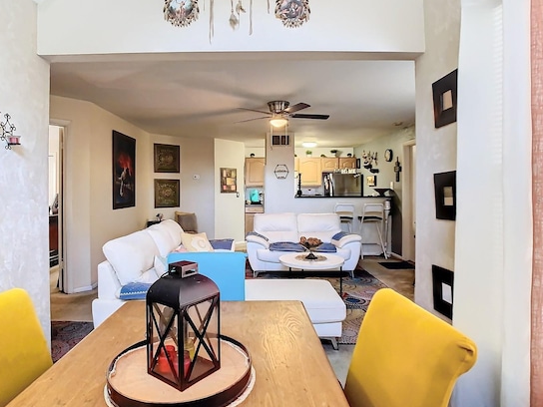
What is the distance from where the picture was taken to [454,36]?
69.8 inches

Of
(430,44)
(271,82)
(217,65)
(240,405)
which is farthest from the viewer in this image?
(271,82)

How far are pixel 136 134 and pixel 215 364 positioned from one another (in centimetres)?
551

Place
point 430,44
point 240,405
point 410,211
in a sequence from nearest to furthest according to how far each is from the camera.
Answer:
point 240,405 < point 430,44 < point 410,211

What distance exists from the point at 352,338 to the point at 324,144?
6324mm

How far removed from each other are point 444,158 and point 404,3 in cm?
101

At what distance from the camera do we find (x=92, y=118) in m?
4.13

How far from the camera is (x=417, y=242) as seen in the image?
7.29 feet

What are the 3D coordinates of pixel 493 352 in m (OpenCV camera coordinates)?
(0.88, 0.59, 1.36)

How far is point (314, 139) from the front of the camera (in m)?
7.63

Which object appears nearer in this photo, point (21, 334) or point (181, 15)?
point (21, 334)

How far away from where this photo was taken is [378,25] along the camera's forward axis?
207 centimetres

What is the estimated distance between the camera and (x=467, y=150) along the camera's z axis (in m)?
1.45

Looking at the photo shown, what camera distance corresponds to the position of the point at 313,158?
8983 mm

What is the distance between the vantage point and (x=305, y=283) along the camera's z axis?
10.2 ft

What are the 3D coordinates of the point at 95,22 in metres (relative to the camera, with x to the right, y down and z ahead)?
(-1.14, -1.17, 2.05)

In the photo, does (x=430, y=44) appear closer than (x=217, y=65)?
Yes

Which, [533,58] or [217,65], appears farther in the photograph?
[217,65]

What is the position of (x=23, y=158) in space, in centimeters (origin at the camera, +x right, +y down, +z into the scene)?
(-157, -29, 200)

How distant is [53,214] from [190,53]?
5005mm

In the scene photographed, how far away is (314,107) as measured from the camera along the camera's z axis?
4.77 metres

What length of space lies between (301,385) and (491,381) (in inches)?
37.3

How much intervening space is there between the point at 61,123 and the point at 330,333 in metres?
3.81
